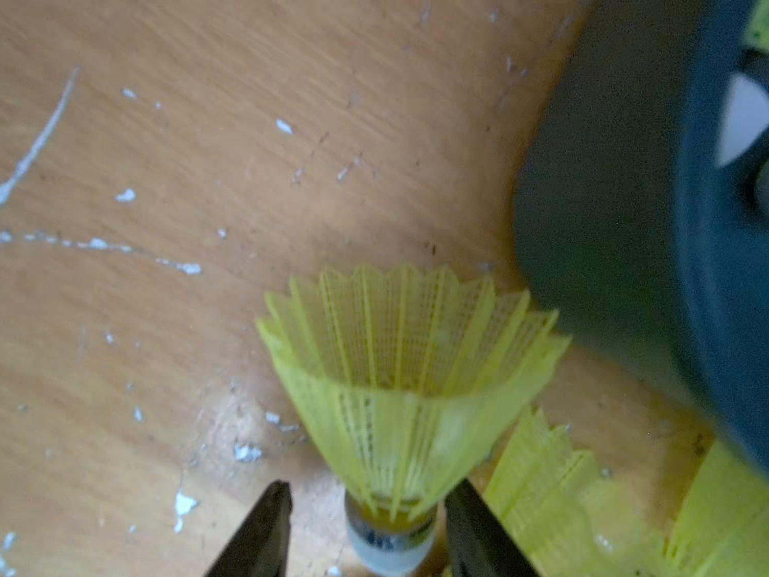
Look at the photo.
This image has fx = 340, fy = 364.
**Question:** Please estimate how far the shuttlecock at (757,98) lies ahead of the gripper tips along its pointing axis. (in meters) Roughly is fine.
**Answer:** About 0.04 m.

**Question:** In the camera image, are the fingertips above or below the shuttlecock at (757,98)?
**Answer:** Below.

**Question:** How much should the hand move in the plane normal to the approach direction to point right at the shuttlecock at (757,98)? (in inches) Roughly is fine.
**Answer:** 4 in right, 4 in up.

